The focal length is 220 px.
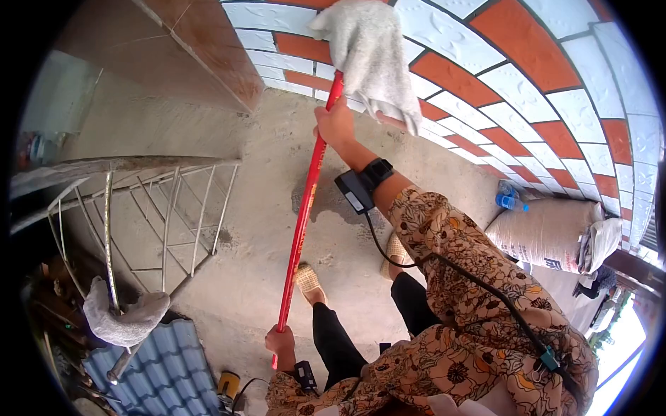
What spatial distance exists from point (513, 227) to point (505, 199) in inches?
6.59

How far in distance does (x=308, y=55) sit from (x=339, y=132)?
0.28m

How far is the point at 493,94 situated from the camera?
1.064 ft

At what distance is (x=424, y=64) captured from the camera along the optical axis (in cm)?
34.4

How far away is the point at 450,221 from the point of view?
0.835 ft

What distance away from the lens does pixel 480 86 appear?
32.5cm

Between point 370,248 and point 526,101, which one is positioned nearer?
point 526,101

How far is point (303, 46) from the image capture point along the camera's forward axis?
0.40 m

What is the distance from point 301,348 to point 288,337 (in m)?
0.81

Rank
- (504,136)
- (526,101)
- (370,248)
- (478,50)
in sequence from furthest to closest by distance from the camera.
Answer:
(370,248) → (504,136) → (526,101) → (478,50)

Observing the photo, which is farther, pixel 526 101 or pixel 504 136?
pixel 504 136

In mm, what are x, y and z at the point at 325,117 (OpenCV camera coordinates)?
(-13, -157, 353)

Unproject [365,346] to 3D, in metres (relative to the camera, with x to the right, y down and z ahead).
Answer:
(0.186, 0.834, 1.110)

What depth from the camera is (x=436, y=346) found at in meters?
0.18

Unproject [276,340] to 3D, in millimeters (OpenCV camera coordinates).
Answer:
(-146, 336, 466)

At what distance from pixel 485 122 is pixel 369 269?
77.7 centimetres

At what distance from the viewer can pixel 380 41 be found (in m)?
0.27

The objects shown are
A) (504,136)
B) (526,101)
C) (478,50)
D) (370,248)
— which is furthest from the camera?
(370,248)

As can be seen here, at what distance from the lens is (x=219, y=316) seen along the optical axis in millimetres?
1002

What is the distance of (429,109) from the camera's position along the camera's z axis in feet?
1.86

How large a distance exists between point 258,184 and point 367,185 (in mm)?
612

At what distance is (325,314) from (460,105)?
79.3 cm
